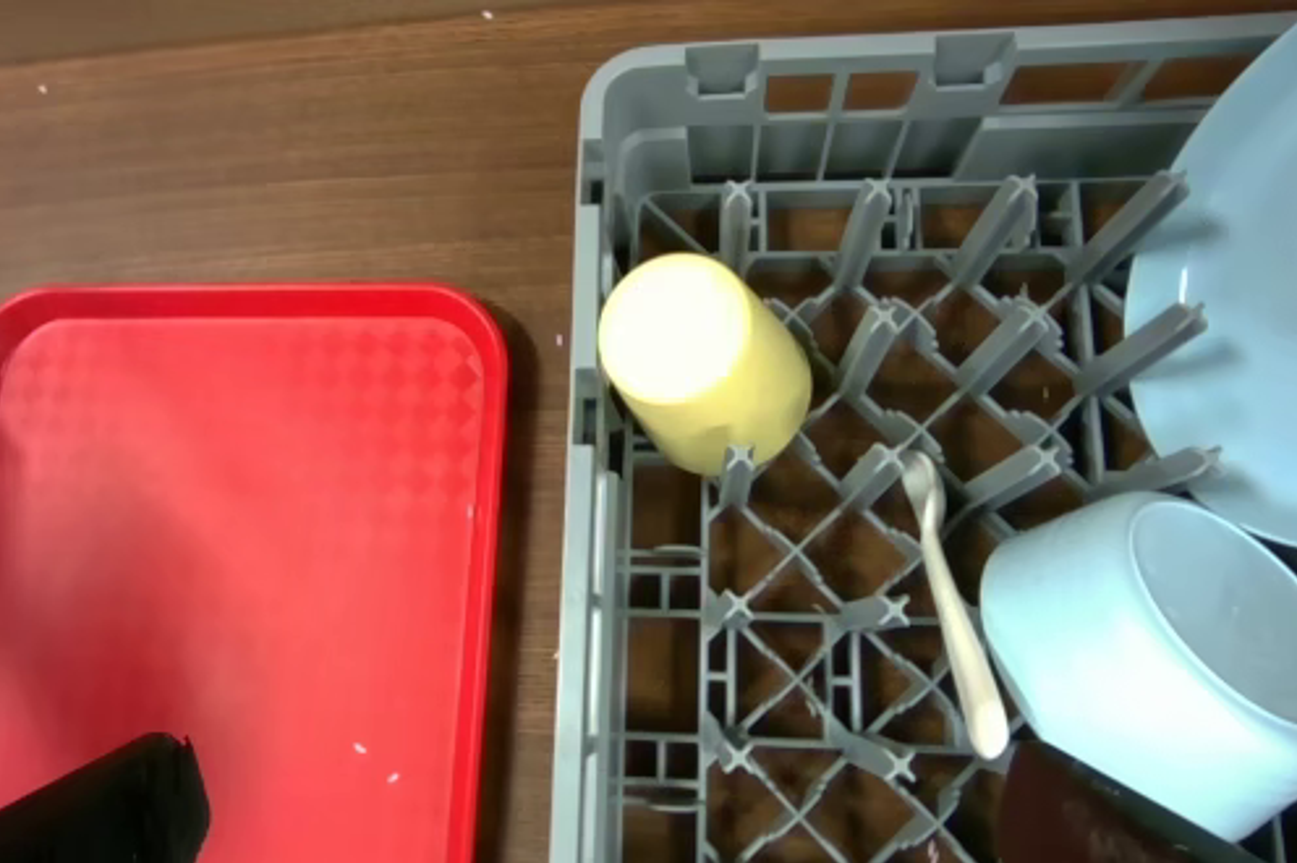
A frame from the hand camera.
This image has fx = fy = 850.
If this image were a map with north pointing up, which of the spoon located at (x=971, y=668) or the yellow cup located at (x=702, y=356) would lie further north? the yellow cup
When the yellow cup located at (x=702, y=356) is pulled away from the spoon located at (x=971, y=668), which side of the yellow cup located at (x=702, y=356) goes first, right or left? left
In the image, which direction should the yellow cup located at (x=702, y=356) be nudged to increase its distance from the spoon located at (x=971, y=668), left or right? left
